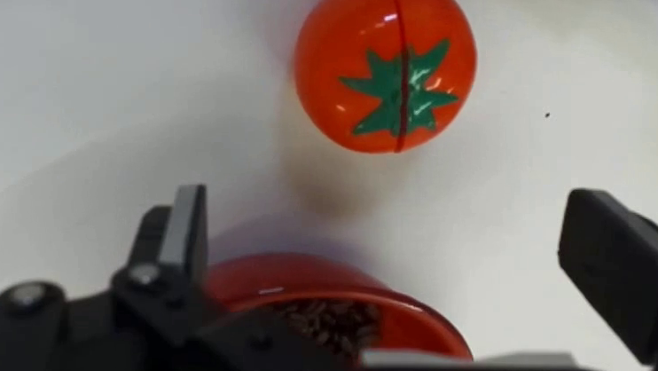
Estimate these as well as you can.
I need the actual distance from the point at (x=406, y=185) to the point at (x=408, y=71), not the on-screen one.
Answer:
9.3 centimeters
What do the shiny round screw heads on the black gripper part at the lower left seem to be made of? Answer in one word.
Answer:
Metal
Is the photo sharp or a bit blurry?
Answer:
The photo is a bit blurry, with soft edges on the objects and the gripper.
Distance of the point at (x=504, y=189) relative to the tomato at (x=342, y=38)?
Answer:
13.7 centimeters
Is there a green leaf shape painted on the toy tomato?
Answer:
Yes, the toy tomato has a green leaf shape on it.
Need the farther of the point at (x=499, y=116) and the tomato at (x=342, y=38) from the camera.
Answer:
the point at (x=499, y=116)
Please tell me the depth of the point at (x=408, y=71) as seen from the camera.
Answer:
19.7 centimeters
